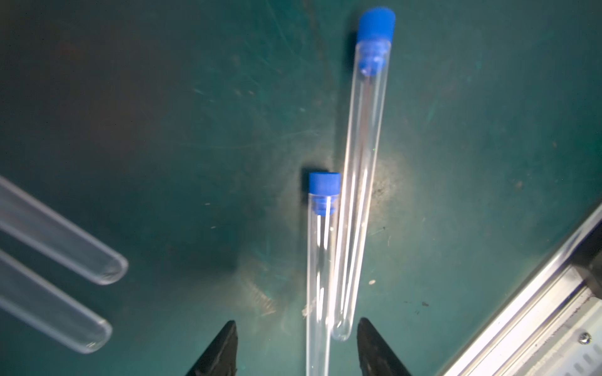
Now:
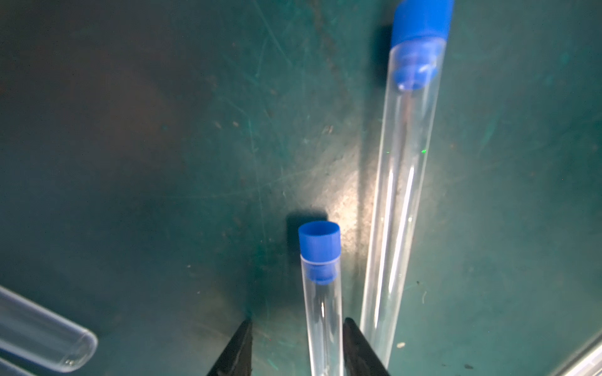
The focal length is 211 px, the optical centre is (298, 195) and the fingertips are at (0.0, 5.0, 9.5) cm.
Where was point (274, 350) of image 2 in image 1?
[271, 283]
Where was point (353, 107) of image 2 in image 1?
[336, 87]
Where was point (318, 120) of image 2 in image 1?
[311, 95]
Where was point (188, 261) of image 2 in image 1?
[207, 199]
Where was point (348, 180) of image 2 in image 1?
[332, 141]
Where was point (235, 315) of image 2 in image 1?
[241, 249]
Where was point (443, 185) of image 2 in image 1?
[400, 150]
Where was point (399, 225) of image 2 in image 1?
[363, 178]
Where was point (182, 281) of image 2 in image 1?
[200, 216]
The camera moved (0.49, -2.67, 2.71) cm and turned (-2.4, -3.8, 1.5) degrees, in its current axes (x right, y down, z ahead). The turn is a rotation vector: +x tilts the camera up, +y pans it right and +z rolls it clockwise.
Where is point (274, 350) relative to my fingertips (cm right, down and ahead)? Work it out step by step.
Same point in image 1: (271, 283)
Lens distortion: small
Corrected for the turn = (271, 283) rotated by (2.4, 3.8, -1.5) degrees = (288, 273)
Parallax in y = 273 - 350 = -77 px
Pixels from centre = 273 - 195 = 78 px
Depth = (focal length · move down - pixels from centre · move ahead) / parallax = (211 · (-2.67) - 78 · 2.71) / (-77) = (-563.37 - 211.38) / (-77) = -774.75 / (-77) = 10.1 cm
Right of the camera ≈ -1.2 cm
Down from the camera ≈ 7.0 cm
Offset = (right, down, depth) - fingertips = (-1.2, 7.0, 10.1) - (0.0, 5.0, 9.5) = (-1.2, 2.0, 0.6) cm
Between the fingers? no
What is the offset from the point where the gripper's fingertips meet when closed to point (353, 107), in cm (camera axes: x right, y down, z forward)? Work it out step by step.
Same point in image 1: (336, 87)
Lens distortion: small, but non-square pixels can throw off triangulation
Depth by eye ≈ 7.7 cm
Right of the camera ≈ 2.0 cm
Down from the camera ≈ -3.0 cm
Offset = (right, down, depth) - fingertips = (2.0, -3.0, 7.7) - (0.0, 5.0, 9.5) = (2.0, -8.0, -1.8) cm
Between the fingers? no
